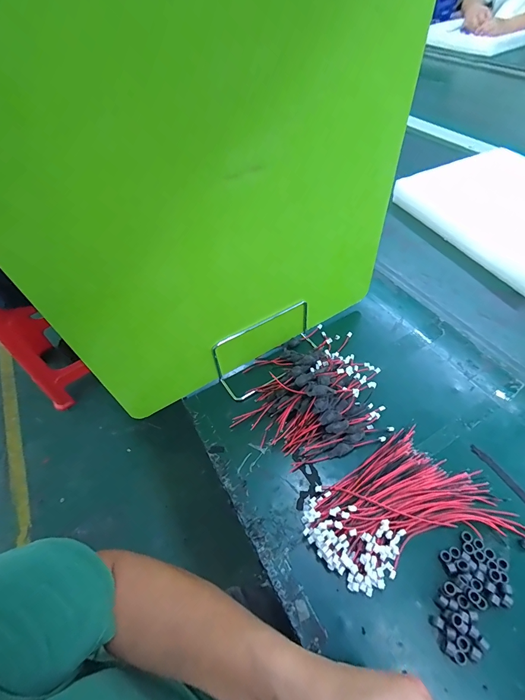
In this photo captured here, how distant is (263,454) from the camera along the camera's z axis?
40.5 centimetres

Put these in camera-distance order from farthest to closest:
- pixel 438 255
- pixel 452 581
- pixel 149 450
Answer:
pixel 149 450, pixel 438 255, pixel 452 581

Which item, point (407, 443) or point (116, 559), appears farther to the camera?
point (407, 443)

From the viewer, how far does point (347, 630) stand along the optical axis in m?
0.30

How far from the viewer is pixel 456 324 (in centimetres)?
50.6

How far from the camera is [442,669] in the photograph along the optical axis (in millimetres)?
281

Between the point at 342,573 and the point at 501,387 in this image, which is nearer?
the point at 342,573

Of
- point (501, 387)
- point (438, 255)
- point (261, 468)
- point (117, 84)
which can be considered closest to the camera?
point (117, 84)

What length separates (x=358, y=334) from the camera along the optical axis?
502 millimetres

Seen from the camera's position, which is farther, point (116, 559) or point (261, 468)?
point (261, 468)

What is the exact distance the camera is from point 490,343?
488 millimetres

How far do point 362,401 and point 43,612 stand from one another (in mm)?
356

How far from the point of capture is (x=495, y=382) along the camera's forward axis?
0.44 m

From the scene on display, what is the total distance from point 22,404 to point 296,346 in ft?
4.07

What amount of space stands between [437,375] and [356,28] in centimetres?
38.8

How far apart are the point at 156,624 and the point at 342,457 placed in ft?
0.79

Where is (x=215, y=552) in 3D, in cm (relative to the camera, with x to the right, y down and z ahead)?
(-13.5, 58.6, 95.6)

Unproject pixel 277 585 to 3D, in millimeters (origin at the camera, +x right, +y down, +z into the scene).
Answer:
(14, 230, 322)

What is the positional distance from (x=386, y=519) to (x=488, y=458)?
5.81 inches

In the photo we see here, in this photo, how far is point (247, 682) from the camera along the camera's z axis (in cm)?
23.1

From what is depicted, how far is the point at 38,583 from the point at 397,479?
34.1cm

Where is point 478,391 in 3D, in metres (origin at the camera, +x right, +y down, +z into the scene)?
(0.286, 0.055, 0.437)

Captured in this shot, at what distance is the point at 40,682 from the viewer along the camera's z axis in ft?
0.66
